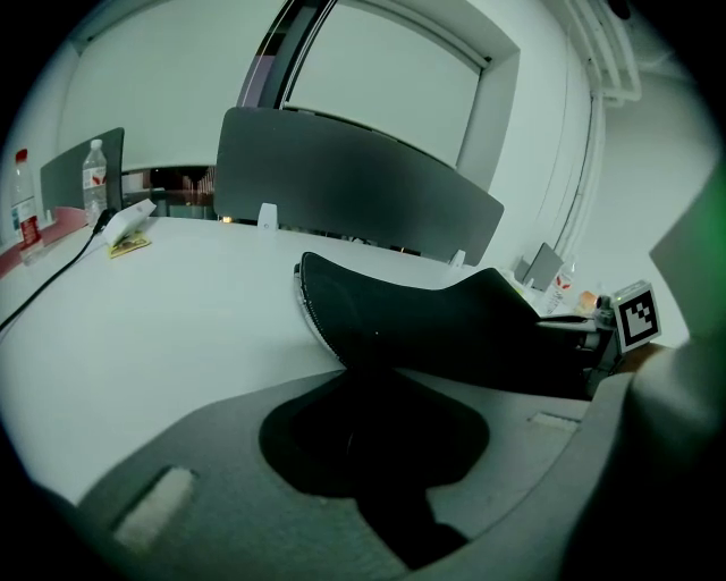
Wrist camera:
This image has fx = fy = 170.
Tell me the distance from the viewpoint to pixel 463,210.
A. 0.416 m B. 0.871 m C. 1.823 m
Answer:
A
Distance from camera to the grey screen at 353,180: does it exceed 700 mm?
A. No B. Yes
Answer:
A
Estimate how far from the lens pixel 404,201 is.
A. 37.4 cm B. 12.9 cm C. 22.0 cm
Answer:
A
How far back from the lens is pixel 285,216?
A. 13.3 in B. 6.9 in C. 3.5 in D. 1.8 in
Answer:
A
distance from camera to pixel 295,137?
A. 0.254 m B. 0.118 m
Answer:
A
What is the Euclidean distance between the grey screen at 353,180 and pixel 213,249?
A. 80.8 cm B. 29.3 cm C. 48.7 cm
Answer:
B
